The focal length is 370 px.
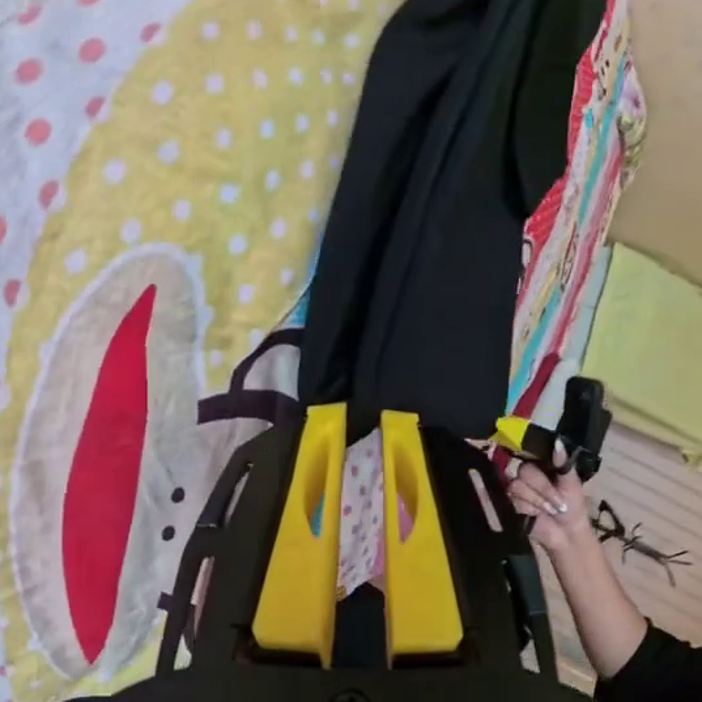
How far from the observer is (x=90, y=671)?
0.345 feet

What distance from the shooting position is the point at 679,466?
167.9cm

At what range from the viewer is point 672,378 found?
5.149 feet

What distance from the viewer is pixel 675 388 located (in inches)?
61.26

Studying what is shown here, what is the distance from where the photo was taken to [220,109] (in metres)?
0.114

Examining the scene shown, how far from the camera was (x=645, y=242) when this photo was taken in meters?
1.613

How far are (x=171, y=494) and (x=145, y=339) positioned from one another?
0.066 m

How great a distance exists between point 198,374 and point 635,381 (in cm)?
223.0

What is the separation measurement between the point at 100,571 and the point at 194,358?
9.7cm

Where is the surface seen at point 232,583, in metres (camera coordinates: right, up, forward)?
(-0.025, -0.046, 0.063)

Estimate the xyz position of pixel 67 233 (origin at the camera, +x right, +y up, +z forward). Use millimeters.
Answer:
(-85, 39, 91)

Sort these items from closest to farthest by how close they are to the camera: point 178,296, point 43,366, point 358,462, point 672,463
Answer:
point 43,366 < point 178,296 < point 358,462 < point 672,463

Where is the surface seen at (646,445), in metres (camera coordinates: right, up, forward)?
(1.886, -0.514, 1.833)

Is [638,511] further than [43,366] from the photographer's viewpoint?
Yes

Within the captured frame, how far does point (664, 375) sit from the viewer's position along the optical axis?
5.223 feet

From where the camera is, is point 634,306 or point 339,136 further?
point 634,306

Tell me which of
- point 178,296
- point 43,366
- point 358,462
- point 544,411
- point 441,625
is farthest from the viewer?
point 544,411

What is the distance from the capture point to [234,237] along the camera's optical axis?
0.138 meters

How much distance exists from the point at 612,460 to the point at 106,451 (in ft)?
8.612

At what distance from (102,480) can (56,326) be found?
58 millimetres

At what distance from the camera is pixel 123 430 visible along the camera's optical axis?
117 millimetres

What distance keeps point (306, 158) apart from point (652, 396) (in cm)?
224.3

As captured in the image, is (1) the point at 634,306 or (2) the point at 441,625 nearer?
(2) the point at 441,625
